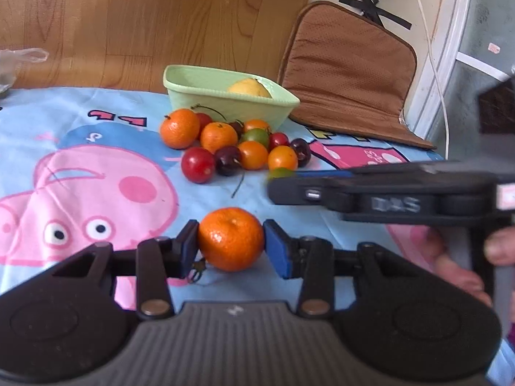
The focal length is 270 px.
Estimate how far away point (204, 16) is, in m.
0.414
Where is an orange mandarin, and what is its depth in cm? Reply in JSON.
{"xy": [230, 239], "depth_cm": 12.9}
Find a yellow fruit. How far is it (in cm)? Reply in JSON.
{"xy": [250, 88], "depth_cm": 31.8}
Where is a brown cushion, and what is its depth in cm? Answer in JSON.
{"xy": [348, 69], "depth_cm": 50.8}
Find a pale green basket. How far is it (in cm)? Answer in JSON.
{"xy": [191, 91], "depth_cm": 27.7}
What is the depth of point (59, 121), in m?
0.265
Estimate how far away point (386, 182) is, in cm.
11.7
